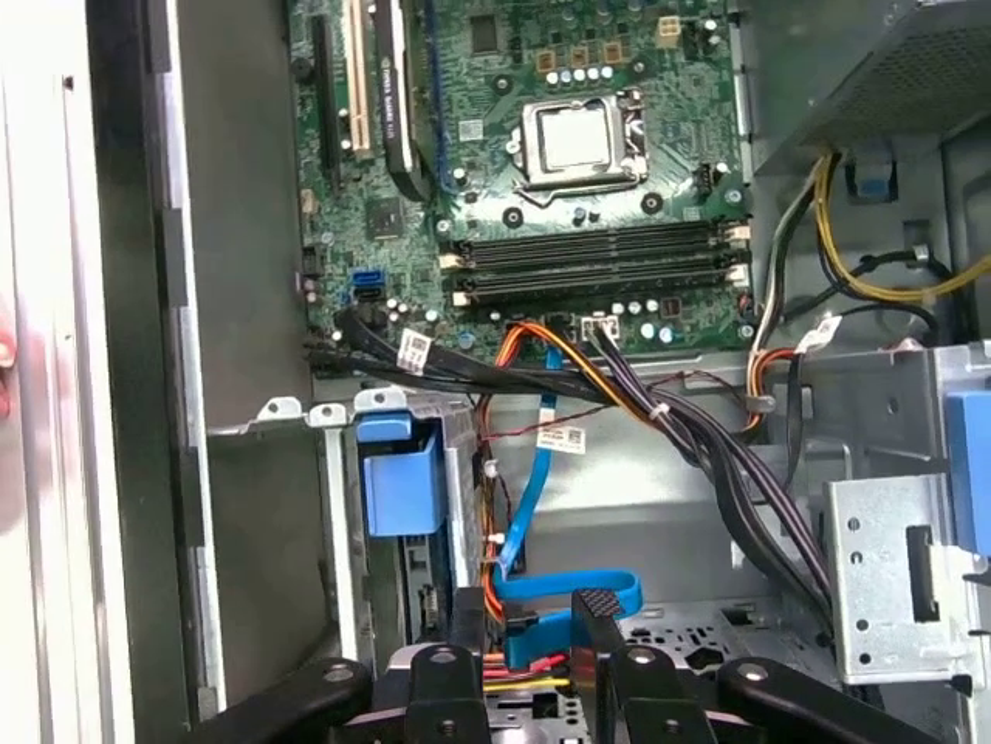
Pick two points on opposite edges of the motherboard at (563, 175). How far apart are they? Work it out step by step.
Actual span ≈ 24.4 cm
Edge pixels: (300, 180), (740, 172)
Span in pixels = √((740 - 300)² + (180 - 172)²) = 440 px
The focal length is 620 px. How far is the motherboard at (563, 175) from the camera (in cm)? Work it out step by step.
Depth = focal length × actual span / span in pixels = 620 × 24.4 / 440 = 34.4 cm
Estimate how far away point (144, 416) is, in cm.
18.9
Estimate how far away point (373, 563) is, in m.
0.205
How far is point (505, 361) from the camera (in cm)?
29.5
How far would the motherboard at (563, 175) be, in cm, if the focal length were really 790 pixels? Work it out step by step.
Depth = focal length × actual span / span in pixels = 790 × 24.4 / 440 = 43.8 cm
